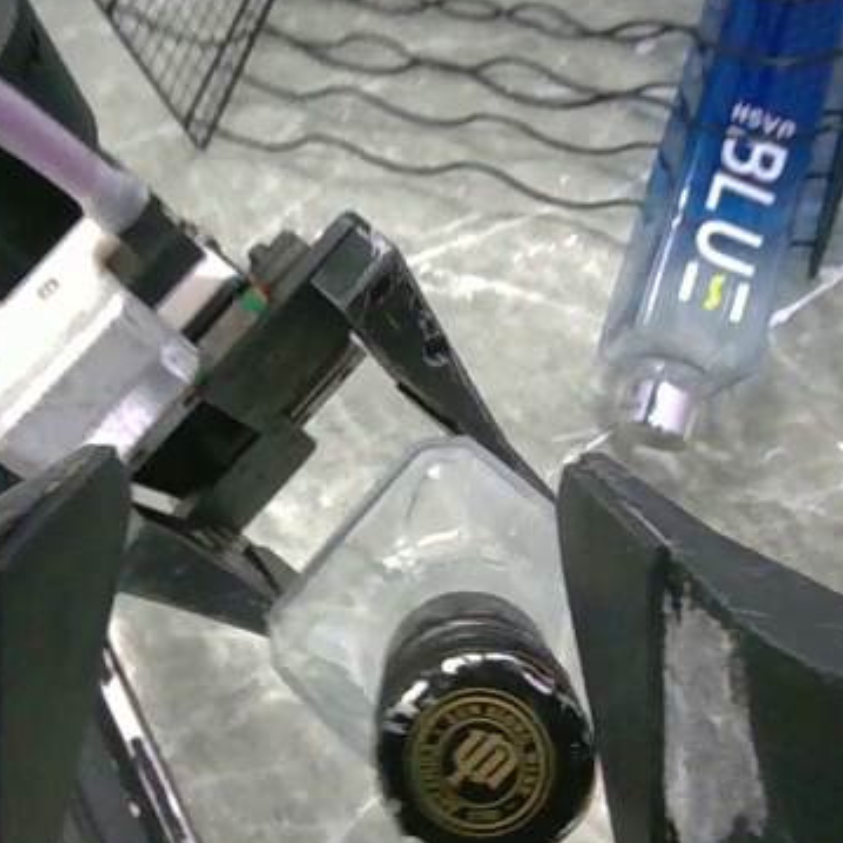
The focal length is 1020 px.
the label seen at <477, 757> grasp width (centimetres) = 2
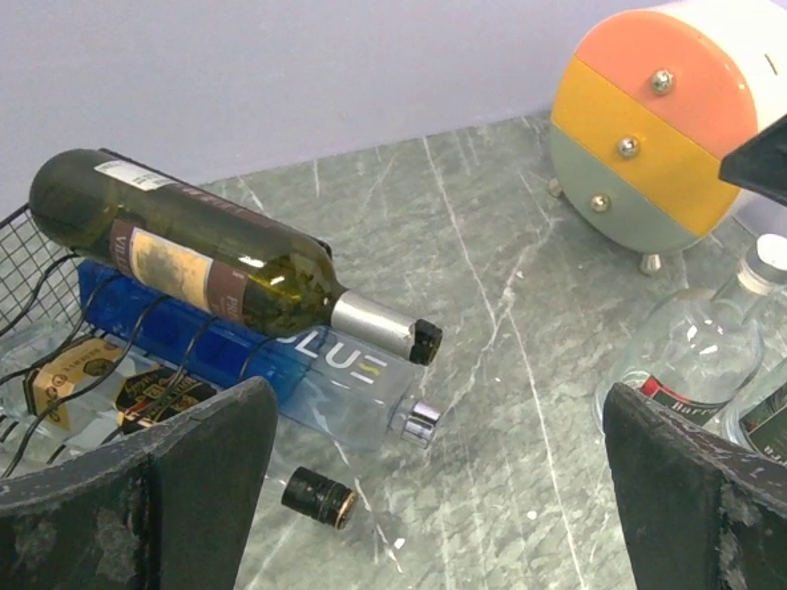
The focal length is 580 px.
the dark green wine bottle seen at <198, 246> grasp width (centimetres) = 7
